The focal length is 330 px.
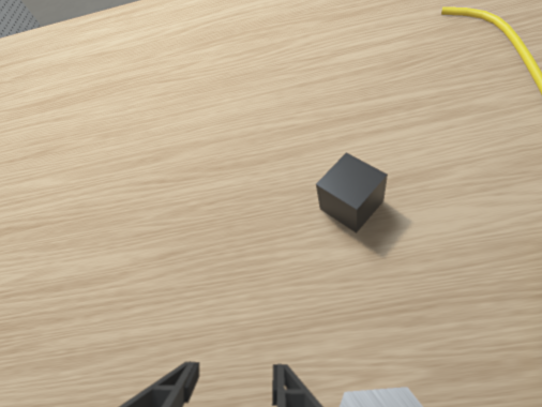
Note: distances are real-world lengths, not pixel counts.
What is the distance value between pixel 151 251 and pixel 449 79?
0.717 feet

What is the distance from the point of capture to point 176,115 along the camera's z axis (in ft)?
0.84

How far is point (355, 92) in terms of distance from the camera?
23.1cm

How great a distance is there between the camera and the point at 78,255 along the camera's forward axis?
0.20m

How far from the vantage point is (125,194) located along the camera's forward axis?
0.22m

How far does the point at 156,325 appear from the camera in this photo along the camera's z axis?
0.17m

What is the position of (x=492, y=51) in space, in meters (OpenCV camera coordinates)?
(0.150, -0.103, 0.224)

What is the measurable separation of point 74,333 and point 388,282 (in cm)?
16.5

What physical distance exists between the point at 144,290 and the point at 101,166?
0.11 m

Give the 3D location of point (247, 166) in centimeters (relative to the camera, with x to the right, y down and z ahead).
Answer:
(-1.5, -2.4, 21.5)

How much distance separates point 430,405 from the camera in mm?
130

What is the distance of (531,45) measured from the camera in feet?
0.72

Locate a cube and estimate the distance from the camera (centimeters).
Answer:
(351, 191), 16.0 centimeters

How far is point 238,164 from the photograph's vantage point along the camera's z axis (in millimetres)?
218
